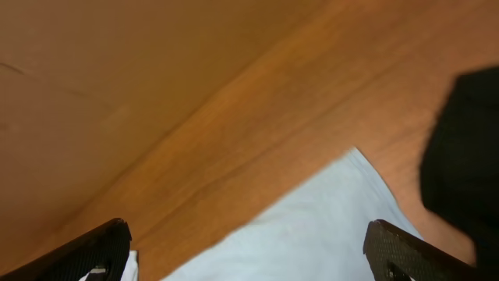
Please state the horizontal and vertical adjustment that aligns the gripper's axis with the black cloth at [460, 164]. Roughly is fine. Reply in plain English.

It's 22 cm right and 6 cm down.

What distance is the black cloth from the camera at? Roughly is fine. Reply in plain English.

Approximately 26 cm.

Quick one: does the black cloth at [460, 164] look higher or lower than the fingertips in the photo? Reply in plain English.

In the photo, the black cloth at [460, 164] appears higher than the fingertips.

